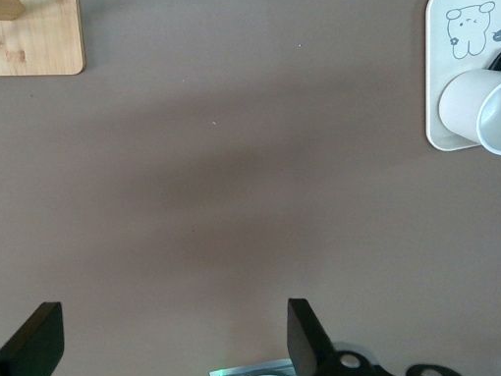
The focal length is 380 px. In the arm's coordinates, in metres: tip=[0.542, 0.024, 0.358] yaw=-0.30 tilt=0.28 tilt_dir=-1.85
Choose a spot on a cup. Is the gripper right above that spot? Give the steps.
Cup: pixel (476, 101)
Going straight down, the gripper lands at: (191, 114)
Gap right in the image: about 0.331 m
Gap up in the image: about 0.024 m
Image right, in the arm's axes = (cos(yaw), sin(yaw)) = (cos(-0.30), sin(-0.30)) = (0.955, -0.296)
Image up, in the arm's axes = (-sin(yaw), cos(yaw)) = (0.296, 0.955)
Move = gap right * image right + gap up * image up = 0.331 * (0.955, -0.296) + 0.024 * (0.296, 0.955) = (0.323, -0.075) m
New position = tip + move = (0.542, 0.024) + (0.323, -0.075) = (0.865, -0.051) m
Distance to move = sqrt(0.323^2 + (-0.075)^2) = 0.332 m
Lined up (within 0.02 m)? 0.332 >= 0.02, so no
